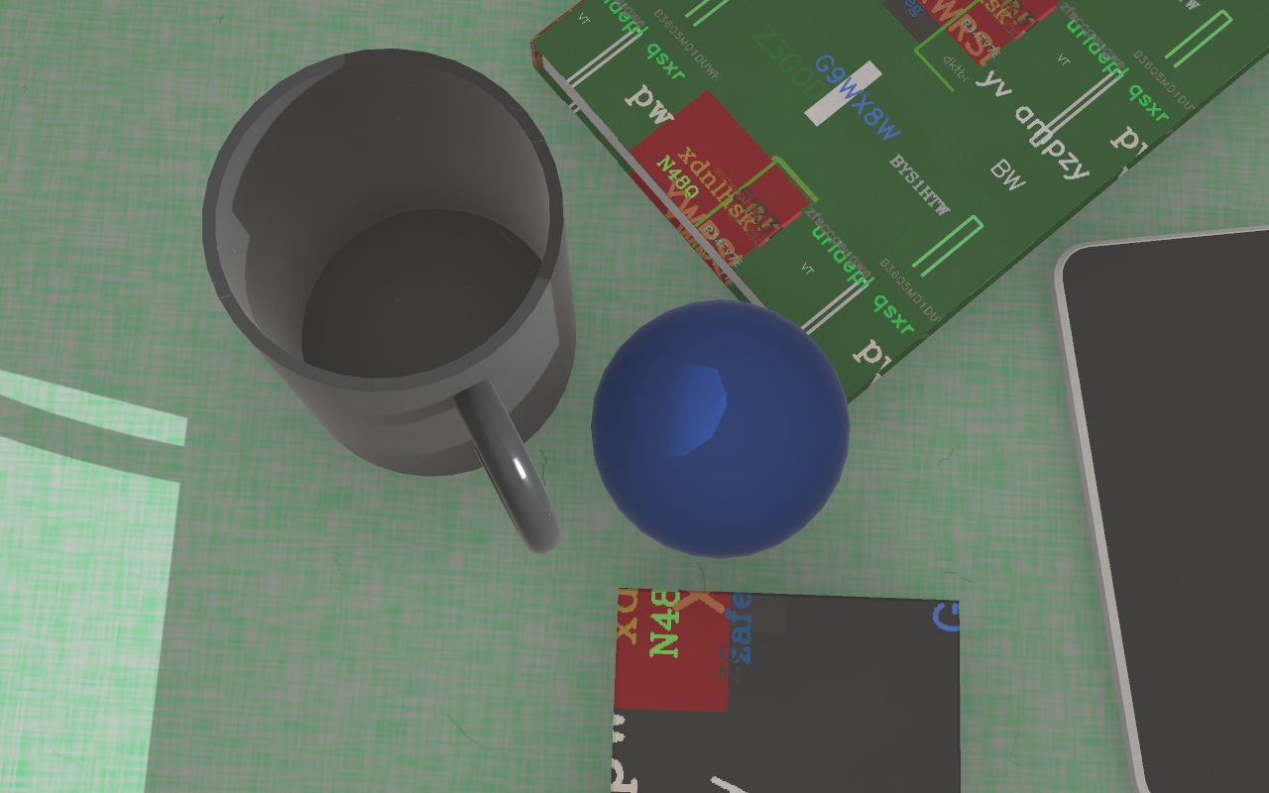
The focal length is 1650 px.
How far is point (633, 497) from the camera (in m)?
0.41
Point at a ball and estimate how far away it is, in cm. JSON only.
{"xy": [720, 428], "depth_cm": 39.2}
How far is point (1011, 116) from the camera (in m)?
0.46
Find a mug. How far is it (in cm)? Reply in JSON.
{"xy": [403, 266], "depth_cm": 46.5}
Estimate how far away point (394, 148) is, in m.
0.42
